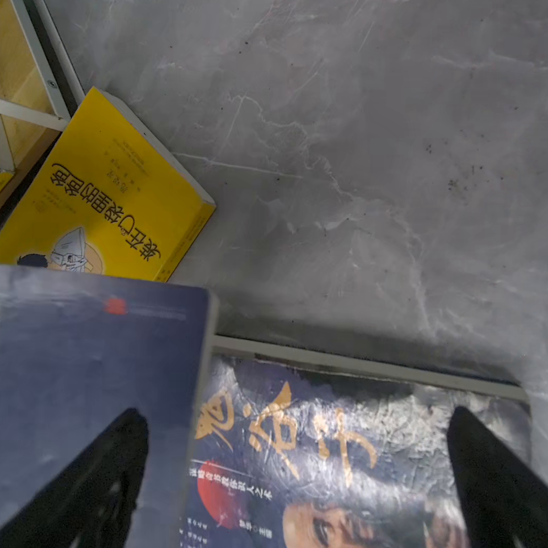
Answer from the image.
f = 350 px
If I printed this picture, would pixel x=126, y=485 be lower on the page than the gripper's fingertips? yes
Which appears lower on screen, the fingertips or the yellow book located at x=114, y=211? the fingertips
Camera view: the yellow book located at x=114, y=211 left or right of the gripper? left
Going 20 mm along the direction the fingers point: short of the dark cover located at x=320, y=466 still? yes
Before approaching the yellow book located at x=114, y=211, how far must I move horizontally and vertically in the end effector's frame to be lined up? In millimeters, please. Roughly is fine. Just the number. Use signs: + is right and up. (-137, -30)
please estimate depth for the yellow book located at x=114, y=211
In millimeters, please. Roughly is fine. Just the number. 278
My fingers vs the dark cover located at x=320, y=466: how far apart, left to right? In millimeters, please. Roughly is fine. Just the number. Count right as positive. 16
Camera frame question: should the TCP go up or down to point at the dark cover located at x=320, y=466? down
